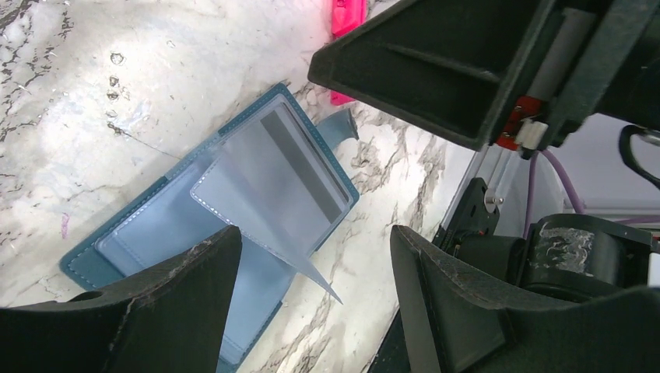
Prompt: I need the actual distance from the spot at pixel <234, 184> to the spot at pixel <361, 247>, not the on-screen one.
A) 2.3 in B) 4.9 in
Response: B) 4.9 in

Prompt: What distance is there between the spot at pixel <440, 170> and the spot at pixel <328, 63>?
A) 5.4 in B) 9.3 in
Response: B) 9.3 in

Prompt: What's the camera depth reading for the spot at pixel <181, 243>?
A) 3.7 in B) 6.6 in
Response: B) 6.6 in

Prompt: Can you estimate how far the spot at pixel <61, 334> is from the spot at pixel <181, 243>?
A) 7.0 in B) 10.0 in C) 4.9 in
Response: C) 4.9 in

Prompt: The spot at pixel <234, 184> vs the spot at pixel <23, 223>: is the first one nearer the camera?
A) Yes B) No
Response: B) No

